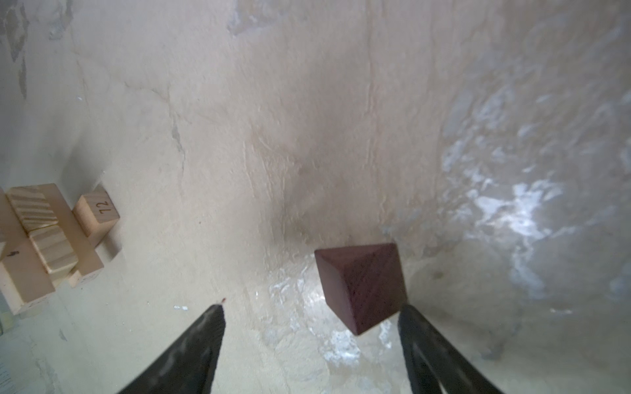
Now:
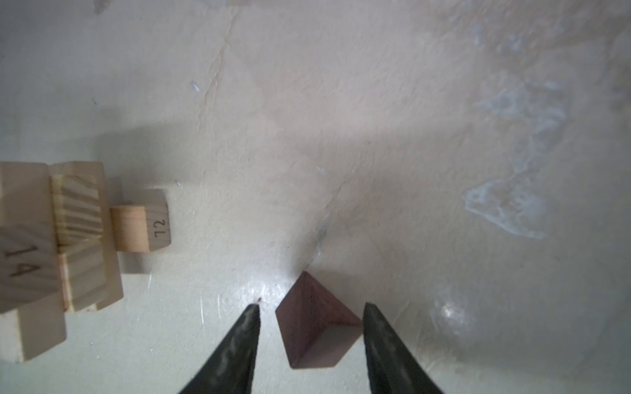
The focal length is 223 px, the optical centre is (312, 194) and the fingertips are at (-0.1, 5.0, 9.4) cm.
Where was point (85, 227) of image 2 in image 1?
[40, 217]
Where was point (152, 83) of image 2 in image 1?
[64, 116]
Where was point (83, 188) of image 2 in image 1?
[30, 193]
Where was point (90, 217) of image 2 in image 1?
[43, 210]
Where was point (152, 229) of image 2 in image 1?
[96, 209]
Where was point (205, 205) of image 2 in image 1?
[121, 174]
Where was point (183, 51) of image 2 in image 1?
[64, 80]
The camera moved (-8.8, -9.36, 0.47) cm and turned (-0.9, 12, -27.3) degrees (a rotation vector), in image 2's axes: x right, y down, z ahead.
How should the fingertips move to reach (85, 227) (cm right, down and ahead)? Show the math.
Same point in image 1: (40, 217)
Lens distortion: small
Corrected for the turn = (40, 217) rotated by (0.9, -12, 27.3) degrees = (-88, 33)
Parallax in y = 33 - 227 = -194 px
Pixels from centre = 33 - 194 = -161 px
Depth = (focal length × move down - pixels from centre × move ahead) / parallax = (223 × (-9.36) - (-161) × 0.47) / (-194) = (-2087.28 - (-75.67)) / (-194) = -2011.61 / (-194) = 10.4 cm
Right of the camera = (x - centre x) × depth / focal length = (85 - 312) × 10.4 / 223 = -10.6 cm
Down from the camera = (y - centre y) × depth / focal length = (227 - 194) × 10.4 / 223 = 1.5 cm
From the fingertips = (right, down, depth) - fingertips = (-10.6, 1.5, 10.4) - (-0.1, 5.0, 9.4) = (-10.5, -3.5, 1.0) cm
Between the fingers? no
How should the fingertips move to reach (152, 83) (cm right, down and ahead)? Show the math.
Same point in image 1: (64, 116)
Lens distortion: small
Corrected for the turn = (64, 116) rotated by (0.9, -12, 27.3) degrees = (20, -63)
Parallax in y = -63 - 83 = -146 px
Pixels from centre = -63 - 194 = -257 px
Depth = (focal length × move down - pixels from centre × move ahead) / parallax = (223 × (-9.36) - (-257) × 0.47) / (-146) = (-2087.28 - (-120.79)) / (-146) = -1966.49 / (-146) = 13.5 cm
Right of the camera ≈ -9.7 cm
Down from the camera ≈ -6.3 cm
From the fingertips = (right, down, depth) - fingertips = (-9.7, -6.3, 13.5) - (-0.1, 5.0, 9.4) = (-9.6, -11.3, 4.1) cm
Between the fingers? no
